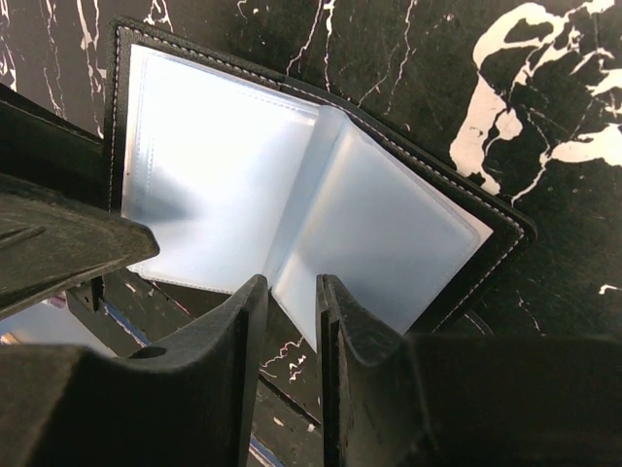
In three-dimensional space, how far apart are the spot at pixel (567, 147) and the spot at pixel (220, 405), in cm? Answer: ~11.2 cm
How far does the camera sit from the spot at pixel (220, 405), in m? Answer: ~0.063 m
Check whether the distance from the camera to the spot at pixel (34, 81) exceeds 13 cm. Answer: yes
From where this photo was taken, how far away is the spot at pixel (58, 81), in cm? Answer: ~23.7 cm
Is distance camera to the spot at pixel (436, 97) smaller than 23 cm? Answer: yes
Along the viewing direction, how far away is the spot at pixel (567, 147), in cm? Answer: ~10.7 cm
